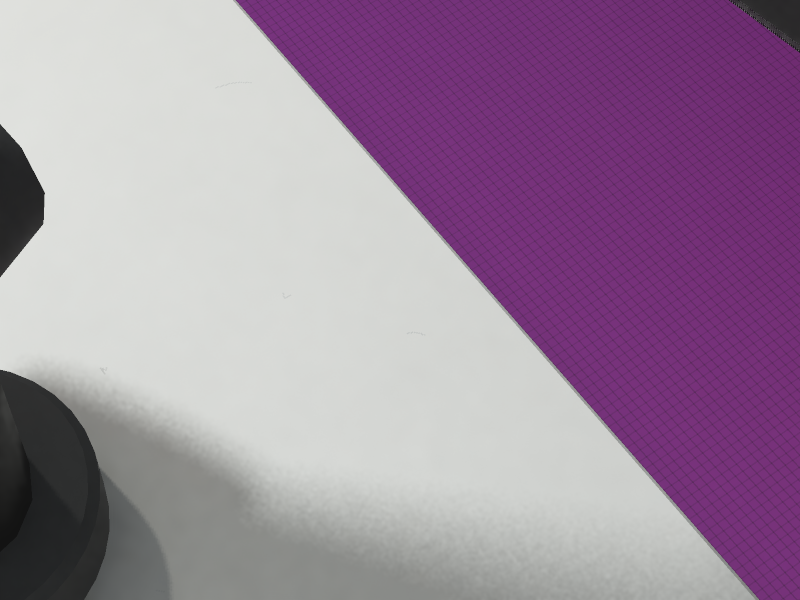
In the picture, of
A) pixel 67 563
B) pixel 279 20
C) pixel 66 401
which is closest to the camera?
pixel 67 563

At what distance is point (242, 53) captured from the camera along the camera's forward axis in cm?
87.0

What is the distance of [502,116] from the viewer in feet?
6.728

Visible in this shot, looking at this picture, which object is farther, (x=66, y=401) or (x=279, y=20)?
(x=279, y=20)

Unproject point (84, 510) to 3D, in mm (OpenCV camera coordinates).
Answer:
(-117, 78, 707)

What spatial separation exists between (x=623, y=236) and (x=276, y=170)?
3.828ft

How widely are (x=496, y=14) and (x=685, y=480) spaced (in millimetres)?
607

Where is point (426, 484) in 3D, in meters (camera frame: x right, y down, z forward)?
(0.010, 0.073, 0.751)

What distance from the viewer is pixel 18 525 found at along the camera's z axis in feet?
2.296

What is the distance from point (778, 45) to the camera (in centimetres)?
210.4

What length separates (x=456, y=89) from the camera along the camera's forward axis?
2.071 m

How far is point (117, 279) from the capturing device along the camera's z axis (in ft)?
2.637

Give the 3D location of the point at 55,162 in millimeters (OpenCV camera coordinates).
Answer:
(-152, -61, 837)

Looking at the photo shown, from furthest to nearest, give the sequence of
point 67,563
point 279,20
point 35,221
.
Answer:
point 279,20
point 67,563
point 35,221

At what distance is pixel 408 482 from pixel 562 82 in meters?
1.371

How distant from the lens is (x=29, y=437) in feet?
2.373

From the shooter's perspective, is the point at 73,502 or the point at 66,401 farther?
the point at 66,401

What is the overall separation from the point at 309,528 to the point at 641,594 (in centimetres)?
13.1

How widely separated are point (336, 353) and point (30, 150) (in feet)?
0.567

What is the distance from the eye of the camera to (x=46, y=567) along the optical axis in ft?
2.278

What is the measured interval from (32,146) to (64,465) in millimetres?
184

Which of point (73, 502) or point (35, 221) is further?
point (73, 502)

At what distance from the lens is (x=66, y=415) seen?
729mm
